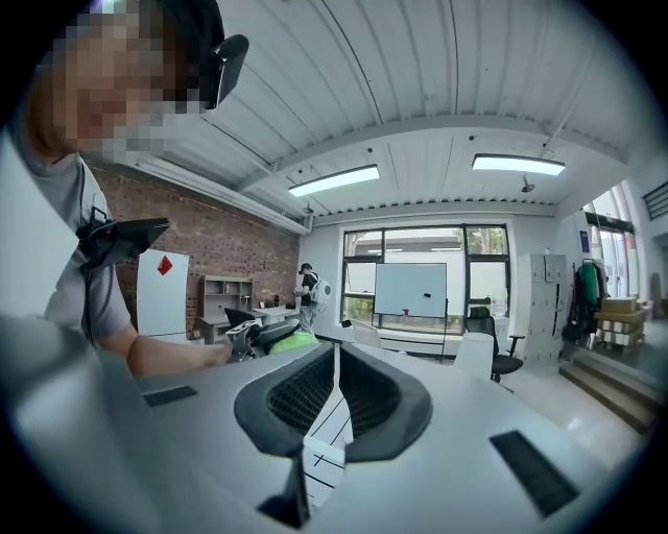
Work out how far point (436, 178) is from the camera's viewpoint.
The range from the camera to point (436, 178) is 191 cm.
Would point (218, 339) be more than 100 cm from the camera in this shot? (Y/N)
Y
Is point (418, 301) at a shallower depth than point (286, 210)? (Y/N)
Y
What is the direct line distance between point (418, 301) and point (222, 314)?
Taking depth into account, point (418, 301) and point (222, 314) are 316 cm apart.
